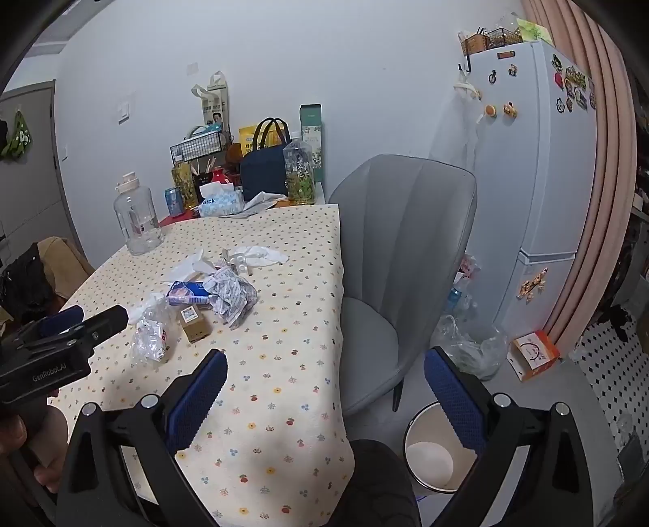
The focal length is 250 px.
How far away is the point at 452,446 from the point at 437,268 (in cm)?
54.4

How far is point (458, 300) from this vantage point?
1.010 meters

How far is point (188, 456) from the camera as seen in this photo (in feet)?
0.538

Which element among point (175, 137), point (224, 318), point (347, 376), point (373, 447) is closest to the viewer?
point (224, 318)

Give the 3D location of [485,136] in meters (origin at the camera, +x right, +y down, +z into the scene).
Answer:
(0.705, -0.625, 0.791)

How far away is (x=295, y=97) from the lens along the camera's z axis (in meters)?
0.892

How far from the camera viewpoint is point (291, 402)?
0.730ft

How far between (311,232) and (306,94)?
78.5cm

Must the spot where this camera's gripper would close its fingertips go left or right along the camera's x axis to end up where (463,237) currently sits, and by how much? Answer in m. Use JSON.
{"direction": "right", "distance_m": 0.268}

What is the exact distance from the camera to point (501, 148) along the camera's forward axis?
2.363ft

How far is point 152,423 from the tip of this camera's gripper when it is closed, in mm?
94

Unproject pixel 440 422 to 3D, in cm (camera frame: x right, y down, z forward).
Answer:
(31.5, 39.2, 54.0)

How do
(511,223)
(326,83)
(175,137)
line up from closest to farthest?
(511,223), (326,83), (175,137)

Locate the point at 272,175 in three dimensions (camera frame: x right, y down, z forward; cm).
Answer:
(-17.1, -33.9, 76.4)

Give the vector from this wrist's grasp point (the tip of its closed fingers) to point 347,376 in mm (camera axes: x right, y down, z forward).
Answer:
(55, 204, 444)

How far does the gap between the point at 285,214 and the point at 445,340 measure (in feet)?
2.636

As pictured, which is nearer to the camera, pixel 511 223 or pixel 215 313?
pixel 215 313

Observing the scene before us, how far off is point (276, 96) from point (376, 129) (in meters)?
0.481

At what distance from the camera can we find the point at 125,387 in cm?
21.9

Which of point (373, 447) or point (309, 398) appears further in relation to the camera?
point (373, 447)

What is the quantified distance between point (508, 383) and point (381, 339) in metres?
0.816

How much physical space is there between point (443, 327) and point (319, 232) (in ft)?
2.304

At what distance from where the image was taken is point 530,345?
35.51 inches

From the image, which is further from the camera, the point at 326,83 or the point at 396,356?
the point at 326,83

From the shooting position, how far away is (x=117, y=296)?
15.33 inches

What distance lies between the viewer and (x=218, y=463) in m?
0.163

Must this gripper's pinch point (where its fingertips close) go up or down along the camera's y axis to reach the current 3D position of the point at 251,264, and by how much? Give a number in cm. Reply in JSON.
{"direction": "up", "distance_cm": 6.1}
